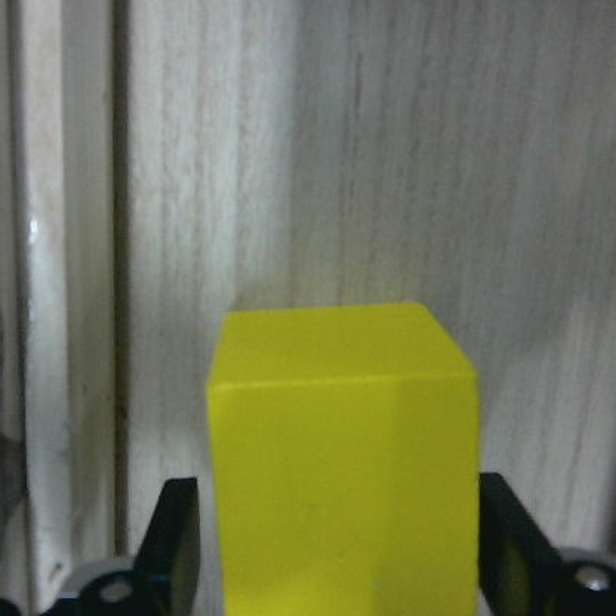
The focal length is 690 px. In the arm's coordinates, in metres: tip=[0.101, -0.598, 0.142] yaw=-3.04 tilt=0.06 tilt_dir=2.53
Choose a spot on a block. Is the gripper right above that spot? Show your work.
Block: at (342, 455)
Where the gripper would land: (332, 509)
Gap right in the picture ≈ -0.001 m
Gap up in the picture ≈ 0.027 m
Picture right, in the arm's axes = (cos(yaw), sin(yaw)) = (cos(-3.04), sin(-3.04)) = (-0.995, -0.101)
Picture up, in the arm's axes = (-sin(yaw), cos(yaw)) = (0.101, -0.995)
Move = gap right × picture right + gap up × picture up = -0.001 × (-0.995, -0.101) + 0.027 × (0.101, -0.995) = (0.004, -0.027) m
Target = tip + move = (0.101, -0.598) + (0.004, -0.027) = (0.105, -0.625) m
Distance to move = √(0.004² + (-0.027)²) = 0.027 m
Lined up (within 0.02 m)? 0.027 ≥ 0.02, so no
